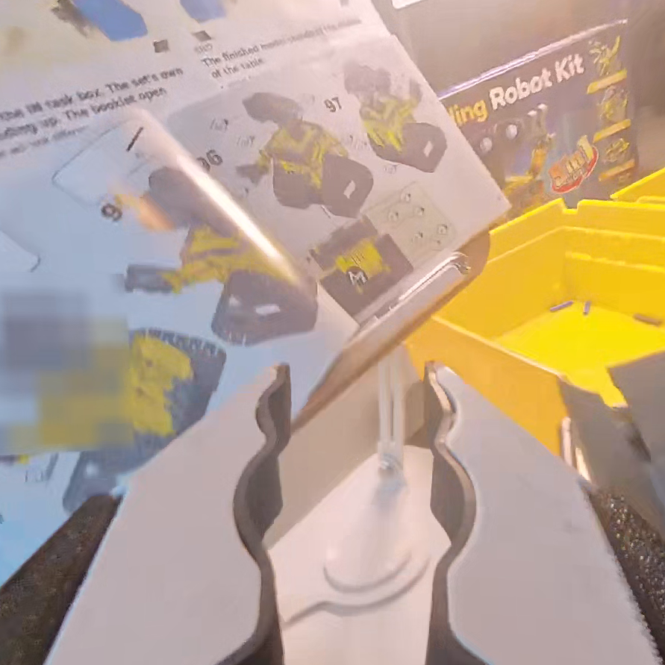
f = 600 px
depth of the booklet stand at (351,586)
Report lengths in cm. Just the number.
35.4

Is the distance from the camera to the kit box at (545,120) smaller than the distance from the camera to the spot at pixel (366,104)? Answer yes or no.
No.

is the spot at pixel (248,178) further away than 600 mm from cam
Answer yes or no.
No.

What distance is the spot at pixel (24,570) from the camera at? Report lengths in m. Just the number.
0.079

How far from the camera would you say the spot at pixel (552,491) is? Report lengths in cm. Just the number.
9.0

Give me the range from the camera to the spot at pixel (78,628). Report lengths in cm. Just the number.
7.0

